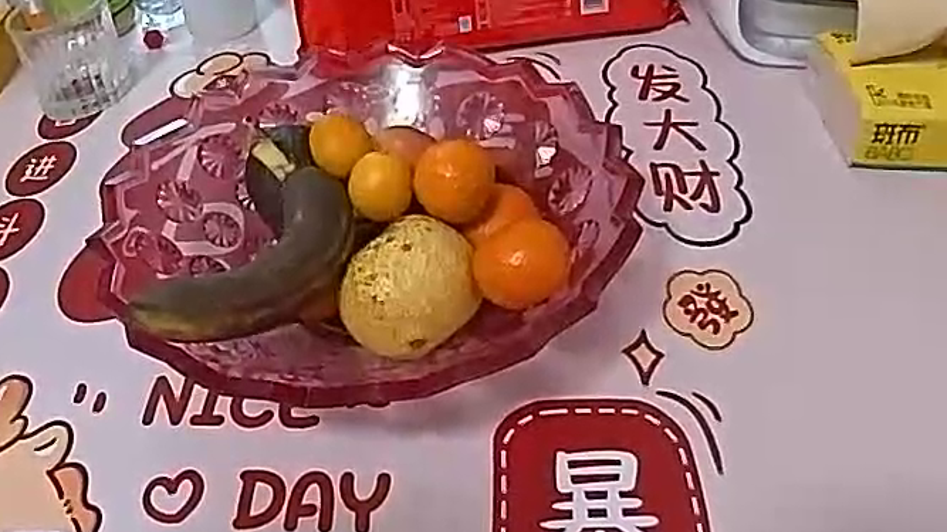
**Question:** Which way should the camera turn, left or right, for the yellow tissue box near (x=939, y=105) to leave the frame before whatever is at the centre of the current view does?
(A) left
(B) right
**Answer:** A

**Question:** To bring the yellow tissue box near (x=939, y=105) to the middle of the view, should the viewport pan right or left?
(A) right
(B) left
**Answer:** A

